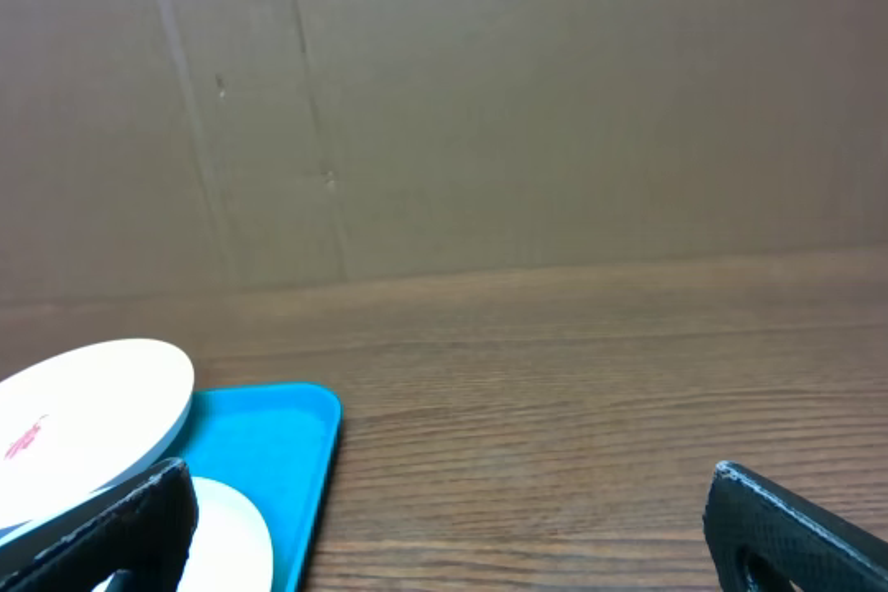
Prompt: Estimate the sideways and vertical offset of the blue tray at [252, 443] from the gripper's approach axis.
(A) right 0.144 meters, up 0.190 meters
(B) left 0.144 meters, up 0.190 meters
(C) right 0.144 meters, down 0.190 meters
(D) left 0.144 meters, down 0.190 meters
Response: D

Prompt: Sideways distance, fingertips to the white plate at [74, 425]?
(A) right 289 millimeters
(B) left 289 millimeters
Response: B

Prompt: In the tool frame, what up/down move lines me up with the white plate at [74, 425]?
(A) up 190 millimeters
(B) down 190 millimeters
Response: B

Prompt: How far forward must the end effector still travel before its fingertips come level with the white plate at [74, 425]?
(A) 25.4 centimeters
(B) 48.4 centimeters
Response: A

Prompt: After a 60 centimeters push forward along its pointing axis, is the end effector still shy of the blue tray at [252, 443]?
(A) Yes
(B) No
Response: B

